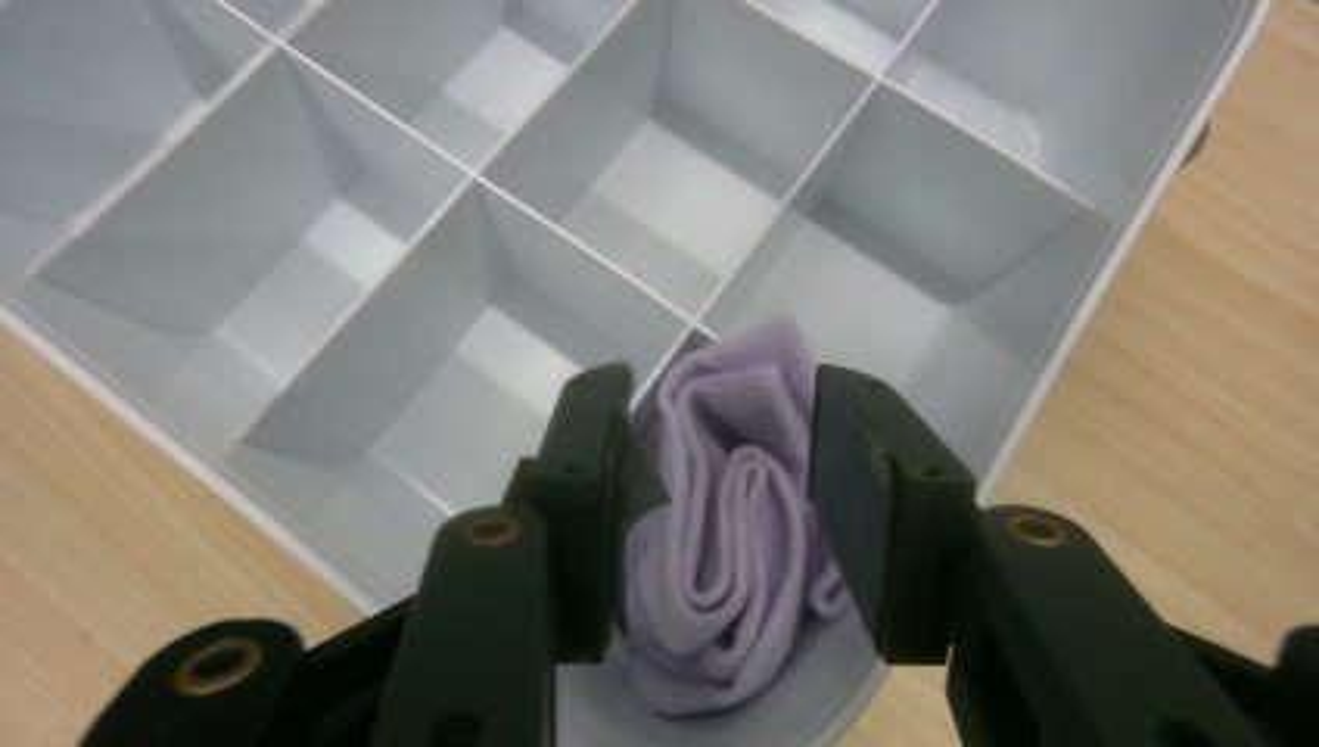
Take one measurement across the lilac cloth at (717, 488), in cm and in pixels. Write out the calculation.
Physical span ≈ 6.9 cm
Endpoints: (697, 352), (748, 696)
Apparent span = √((748 - 697)² + (696 - 352)²) = 348 px
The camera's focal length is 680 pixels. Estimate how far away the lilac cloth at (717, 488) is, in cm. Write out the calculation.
Depth = focal length × physical span / apparent span = 680 × 6.9 / 348 = 13.5 cm
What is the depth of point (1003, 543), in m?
0.064
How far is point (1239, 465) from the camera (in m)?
0.198
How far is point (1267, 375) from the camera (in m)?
0.205
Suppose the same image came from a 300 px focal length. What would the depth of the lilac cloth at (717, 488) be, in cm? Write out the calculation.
Depth = focal length × physical span / apparent span = 300 × 6.9 / 348 = 5.9 cm
